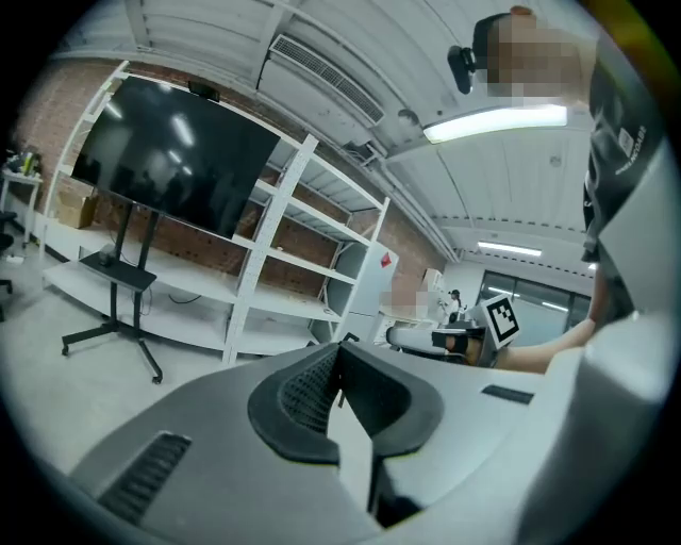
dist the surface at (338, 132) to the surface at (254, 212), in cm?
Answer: ~137.1 centimeters.
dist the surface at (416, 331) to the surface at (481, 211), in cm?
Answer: ~335.9 centimeters.
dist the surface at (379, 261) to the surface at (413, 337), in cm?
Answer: ~171.9 centimeters.
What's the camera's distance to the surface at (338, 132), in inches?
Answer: ~62.6 inches.
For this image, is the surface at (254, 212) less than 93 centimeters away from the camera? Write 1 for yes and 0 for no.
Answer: 0
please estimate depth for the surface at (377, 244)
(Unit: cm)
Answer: ~178.1 centimeters.
